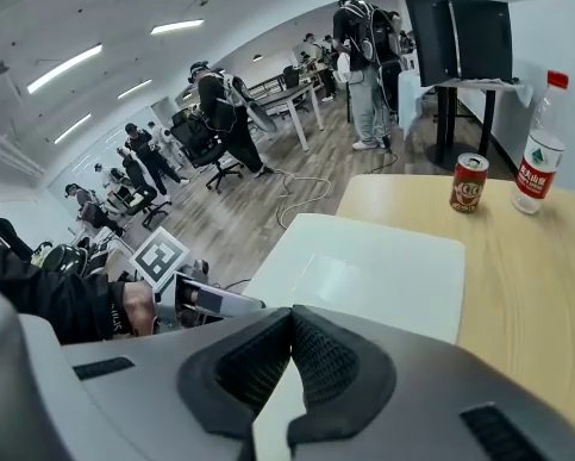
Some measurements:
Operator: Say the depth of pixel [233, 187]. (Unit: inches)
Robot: Close to 90.8 inches.
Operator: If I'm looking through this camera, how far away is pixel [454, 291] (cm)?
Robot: About 14.7 centimetres from the camera.
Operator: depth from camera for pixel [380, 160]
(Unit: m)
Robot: I'd say 1.524 metres.
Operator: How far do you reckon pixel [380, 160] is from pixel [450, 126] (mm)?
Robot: Straight line: 775 millimetres.
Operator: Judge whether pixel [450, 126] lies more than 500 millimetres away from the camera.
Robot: yes
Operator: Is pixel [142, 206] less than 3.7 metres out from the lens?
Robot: yes
